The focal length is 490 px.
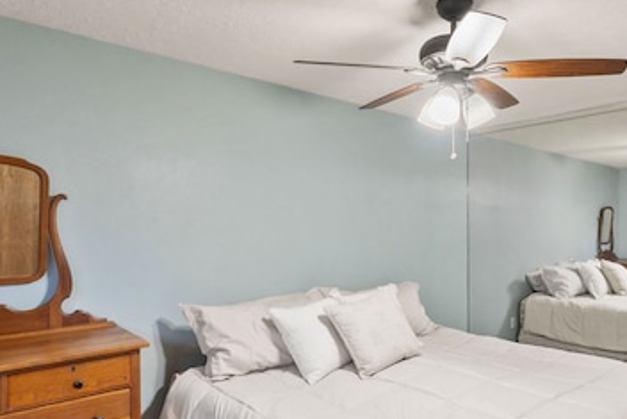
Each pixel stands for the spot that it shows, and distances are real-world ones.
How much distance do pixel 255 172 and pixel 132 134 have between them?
703 millimetres

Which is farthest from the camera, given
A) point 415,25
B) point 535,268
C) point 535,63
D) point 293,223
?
point 535,268

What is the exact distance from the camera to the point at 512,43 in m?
2.43

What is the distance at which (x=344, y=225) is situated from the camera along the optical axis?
348 cm

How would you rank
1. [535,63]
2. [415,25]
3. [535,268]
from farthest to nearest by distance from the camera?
[535,268]
[415,25]
[535,63]

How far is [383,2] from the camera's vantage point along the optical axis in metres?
2.08

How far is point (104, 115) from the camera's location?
2.69m

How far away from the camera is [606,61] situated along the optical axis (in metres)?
1.84

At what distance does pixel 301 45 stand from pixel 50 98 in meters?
1.21

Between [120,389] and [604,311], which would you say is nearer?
[120,389]

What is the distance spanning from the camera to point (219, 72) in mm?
3049

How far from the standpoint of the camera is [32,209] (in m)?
2.47

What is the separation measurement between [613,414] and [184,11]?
2444 mm

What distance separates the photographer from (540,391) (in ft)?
6.29

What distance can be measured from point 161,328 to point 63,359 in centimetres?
79

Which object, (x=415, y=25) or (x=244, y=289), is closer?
(x=415, y=25)

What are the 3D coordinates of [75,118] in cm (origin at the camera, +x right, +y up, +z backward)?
(-111, 42, -262)

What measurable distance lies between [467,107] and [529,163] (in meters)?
1.88

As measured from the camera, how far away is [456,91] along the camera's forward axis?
2259mm

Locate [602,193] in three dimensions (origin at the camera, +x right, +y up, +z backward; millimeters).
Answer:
(2281, 132, -3533)

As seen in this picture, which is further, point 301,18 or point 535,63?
point 301,18

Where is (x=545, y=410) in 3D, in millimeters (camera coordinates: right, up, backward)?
(903, -781, -1710)

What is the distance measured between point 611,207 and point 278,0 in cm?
291
